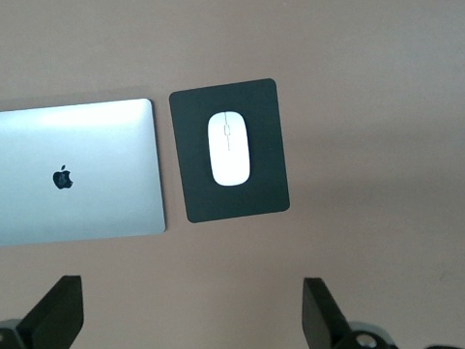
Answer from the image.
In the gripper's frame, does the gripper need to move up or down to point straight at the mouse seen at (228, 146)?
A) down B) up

B

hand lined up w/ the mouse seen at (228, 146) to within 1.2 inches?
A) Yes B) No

B

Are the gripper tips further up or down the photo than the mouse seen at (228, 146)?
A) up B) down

B

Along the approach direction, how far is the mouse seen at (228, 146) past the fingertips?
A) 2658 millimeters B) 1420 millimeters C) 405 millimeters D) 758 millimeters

C

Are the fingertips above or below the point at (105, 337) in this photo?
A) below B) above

B

